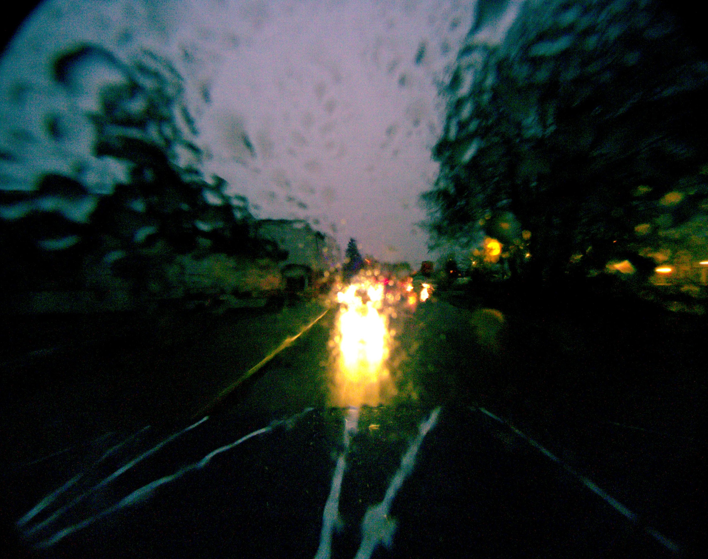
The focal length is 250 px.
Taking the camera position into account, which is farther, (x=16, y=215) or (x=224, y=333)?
(x=16, y=215)

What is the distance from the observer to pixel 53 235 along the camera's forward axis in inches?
670

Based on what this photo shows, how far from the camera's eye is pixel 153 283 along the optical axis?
606 centimetres

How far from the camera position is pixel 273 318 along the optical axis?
35.9 feet

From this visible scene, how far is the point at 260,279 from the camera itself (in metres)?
19.4

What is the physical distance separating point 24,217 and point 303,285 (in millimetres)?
24124

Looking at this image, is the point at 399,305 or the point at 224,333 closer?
the point at 224,333

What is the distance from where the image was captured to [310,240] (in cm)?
3291

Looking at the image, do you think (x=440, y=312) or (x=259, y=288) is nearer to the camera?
(x=440, y=312)

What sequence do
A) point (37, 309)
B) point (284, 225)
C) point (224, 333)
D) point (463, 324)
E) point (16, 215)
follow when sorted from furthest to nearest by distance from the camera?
point (284, 225), point (16, 215), point (37, 309), point (463, 324), point (224, 333)

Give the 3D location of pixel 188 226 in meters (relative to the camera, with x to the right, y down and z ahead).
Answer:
(-9.90, -3.33, 14.77)

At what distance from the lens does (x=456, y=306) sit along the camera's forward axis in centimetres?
1535

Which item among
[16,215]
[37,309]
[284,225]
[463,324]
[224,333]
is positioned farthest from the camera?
[284,225]

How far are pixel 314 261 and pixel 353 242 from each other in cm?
4417

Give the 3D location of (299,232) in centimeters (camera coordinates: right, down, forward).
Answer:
(-714, -635, 3185)

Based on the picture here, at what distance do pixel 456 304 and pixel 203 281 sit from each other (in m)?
15.8

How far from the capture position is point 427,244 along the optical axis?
67.5 feet

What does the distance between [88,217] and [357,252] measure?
64719 mm

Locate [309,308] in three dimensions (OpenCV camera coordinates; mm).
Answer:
(-2702, 1538, 14545)

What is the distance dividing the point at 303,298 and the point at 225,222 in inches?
289

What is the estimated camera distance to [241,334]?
25.2 feet

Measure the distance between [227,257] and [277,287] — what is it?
7.65 meters

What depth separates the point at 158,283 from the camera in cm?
611
